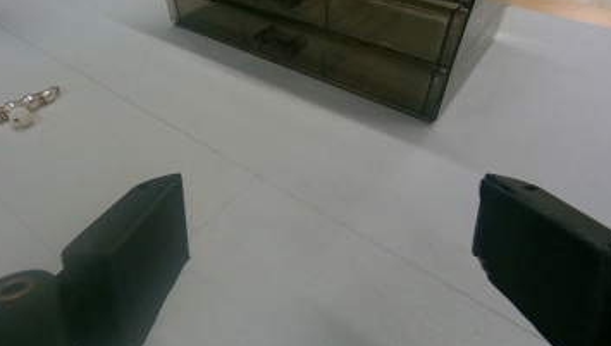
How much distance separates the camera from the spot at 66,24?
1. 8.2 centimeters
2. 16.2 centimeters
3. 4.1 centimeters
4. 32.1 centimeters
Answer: 4
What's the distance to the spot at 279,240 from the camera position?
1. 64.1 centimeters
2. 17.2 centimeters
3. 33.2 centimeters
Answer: 2
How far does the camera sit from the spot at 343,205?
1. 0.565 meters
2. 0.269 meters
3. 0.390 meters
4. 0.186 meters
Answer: 4
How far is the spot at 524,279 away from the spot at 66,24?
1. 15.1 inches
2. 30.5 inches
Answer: 1
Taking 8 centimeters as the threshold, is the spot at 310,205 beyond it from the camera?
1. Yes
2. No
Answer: 1
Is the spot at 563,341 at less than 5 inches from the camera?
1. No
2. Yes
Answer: 2
